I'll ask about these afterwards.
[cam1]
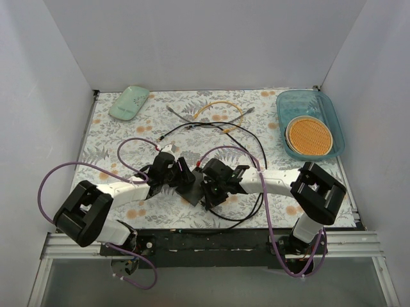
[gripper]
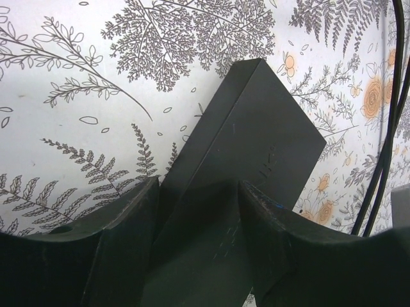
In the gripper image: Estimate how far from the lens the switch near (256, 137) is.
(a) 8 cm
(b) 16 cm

b

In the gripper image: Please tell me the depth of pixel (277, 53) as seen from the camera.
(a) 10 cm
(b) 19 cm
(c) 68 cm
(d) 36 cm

b

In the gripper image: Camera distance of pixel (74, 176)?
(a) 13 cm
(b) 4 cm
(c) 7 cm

a

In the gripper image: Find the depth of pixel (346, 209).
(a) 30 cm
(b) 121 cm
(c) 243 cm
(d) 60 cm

a

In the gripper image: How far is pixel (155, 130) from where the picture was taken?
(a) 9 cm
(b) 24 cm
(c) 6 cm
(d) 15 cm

d

